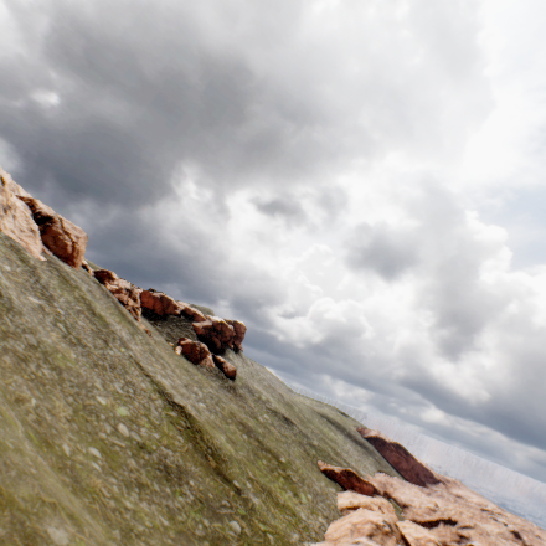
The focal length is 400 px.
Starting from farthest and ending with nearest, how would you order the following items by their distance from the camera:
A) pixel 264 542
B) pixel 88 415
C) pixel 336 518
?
pixel 336 518 > pixel 264 542 > pixel 88 415

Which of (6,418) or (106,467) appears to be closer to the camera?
(6,418)

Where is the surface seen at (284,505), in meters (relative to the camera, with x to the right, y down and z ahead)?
(1.63, 27.37, 48.36)

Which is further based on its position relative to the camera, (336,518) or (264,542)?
(336,518)

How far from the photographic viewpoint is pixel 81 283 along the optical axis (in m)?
56.6

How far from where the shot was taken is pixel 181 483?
3626 cm

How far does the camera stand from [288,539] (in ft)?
137

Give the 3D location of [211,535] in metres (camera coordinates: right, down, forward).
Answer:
(-4.73, 20.93, 33.37)

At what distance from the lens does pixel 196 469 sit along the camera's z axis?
39.9m

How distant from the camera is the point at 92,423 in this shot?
1290 inches

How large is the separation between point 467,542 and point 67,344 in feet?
241

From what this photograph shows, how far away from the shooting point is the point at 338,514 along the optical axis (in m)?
58.0

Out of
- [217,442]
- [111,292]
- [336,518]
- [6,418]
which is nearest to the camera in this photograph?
[6,418]

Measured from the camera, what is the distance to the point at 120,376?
43929 millimetres

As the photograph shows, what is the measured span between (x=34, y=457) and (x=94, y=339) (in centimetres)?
2569

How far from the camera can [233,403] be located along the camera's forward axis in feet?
232

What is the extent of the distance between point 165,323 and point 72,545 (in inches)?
2638

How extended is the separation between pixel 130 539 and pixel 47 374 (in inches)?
551

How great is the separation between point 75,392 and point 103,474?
7773 mm

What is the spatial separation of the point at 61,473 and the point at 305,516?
35.1 m

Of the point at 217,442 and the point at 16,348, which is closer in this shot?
the point at 16,348

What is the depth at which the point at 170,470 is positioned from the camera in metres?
36.5

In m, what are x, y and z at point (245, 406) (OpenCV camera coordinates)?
(-4.70, 24.01, 73.80)
